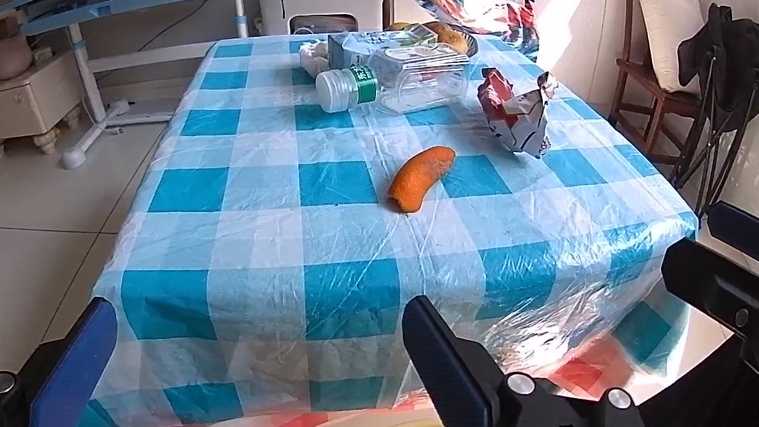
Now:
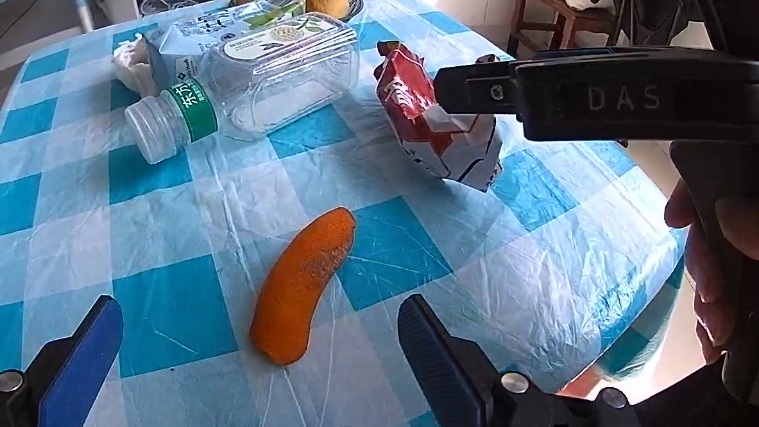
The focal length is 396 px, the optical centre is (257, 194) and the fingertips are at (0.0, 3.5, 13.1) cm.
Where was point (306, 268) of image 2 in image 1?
[424, 166]
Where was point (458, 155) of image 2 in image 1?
[521, 129]
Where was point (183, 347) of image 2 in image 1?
[344, 196]
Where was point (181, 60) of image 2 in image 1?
[355, 56]
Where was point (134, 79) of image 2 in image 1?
[315, 67]
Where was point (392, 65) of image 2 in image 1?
[488, 79]
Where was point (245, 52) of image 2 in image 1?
[398, 55]
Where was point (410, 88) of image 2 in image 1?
[498, 94]
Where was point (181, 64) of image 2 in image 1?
[354, 58]
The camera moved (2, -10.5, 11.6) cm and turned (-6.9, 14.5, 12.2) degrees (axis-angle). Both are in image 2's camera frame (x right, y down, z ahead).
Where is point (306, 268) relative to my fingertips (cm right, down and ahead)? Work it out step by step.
Match in image 1: (424, 166)
Lens distortion: small
Corrected for the turn = (424, 166) rotated by (6.9, -14.5, -12.2) degrees = (304, 98)
Disparity in y = 98 - 268 = -170 px
Pixels from centre = 98 - 194 = -96 px
Depth = (focal length * move down - pixels from centre * move ahead) / disparity = (396 * (-10.5) - (-96) * 11.6) / (-170) = (-4158 - (-1113.6)) / (-170) = -3044.4 / (-170) = 17.9 cm
Right of the camera = (x - centre x) * depth / focal length = (306 - 257) * 17.9 / 396 = 2.2 cm
Down from the camera = (y - centre y) * depth / focal length = (268 - 194) * 17.9 / 396 = 3.3 cm
Offset = (right, down, depth) - fingertips = (2.2, 3.3, 17.9) - (0.0, 3.5, 13.1) = (2.2, -0.2, 4.8) cm
Between the fingers? no
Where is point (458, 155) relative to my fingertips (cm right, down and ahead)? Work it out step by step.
Match in image 1: (521, 129)
Lens distortion: too large to triangulate
Depth ~ 18.9 cm
Right of the camera ~ 10.6 cm
Down from the camera ~ -2.0 cm
Offset = (right, down, depth) - fingertips = (10.6, -2.0, 18.9) - (0.0, 3.5, 13.1) = (10.6, -5.5, 5.8) cm
Between the fingers? no
